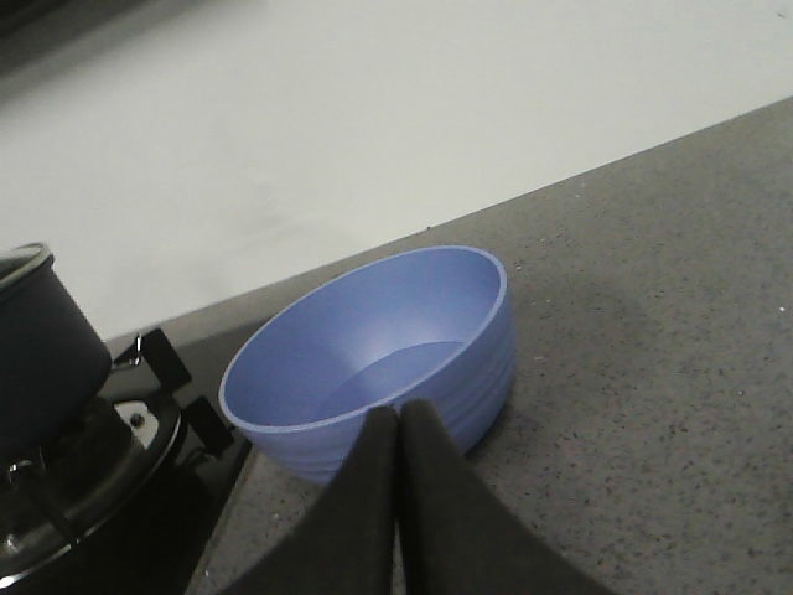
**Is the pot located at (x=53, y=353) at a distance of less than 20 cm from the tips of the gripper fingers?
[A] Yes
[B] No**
[B] No

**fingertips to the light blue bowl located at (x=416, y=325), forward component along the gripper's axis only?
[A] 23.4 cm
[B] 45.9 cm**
[A] 23.4 cm

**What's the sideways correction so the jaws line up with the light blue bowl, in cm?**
right by 1.2 cm

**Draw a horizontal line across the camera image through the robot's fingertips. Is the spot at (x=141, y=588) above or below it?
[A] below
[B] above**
[A] below

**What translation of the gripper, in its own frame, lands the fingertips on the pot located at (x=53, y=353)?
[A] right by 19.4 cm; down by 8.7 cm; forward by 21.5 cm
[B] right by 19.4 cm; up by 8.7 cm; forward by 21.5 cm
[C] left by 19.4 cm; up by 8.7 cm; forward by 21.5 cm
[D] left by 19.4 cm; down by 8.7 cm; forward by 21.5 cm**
[D] left by 19.4 cm; down by 8.7 cm; forward by 21.5 cm

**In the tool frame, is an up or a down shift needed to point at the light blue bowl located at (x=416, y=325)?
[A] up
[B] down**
[B] down

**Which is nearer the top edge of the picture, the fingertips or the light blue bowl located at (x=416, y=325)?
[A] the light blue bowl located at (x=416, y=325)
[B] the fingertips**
[A] the light blue bowl located at (x=416, y=325)

